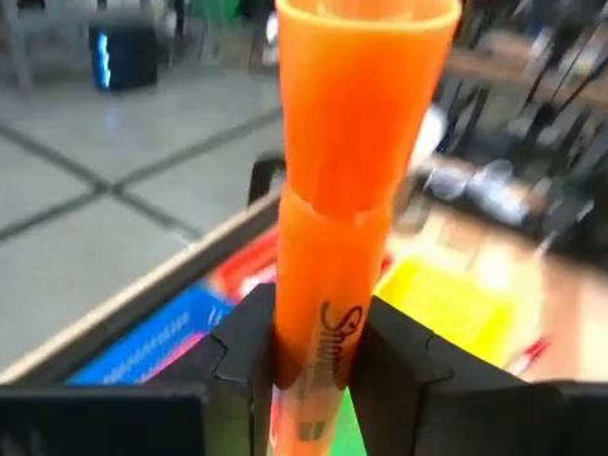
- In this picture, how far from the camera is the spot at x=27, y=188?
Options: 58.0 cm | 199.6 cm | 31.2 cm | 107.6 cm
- 199.6 cm
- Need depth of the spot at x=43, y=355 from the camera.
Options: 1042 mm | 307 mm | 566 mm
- 307 mm
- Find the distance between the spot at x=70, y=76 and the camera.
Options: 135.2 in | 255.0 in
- 135.2 in
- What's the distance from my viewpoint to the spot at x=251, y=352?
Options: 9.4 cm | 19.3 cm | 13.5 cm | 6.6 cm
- 6.6 cm
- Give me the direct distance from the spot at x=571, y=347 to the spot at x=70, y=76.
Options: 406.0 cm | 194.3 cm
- 406.0 cm
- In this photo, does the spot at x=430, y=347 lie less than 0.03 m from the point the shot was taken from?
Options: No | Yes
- No
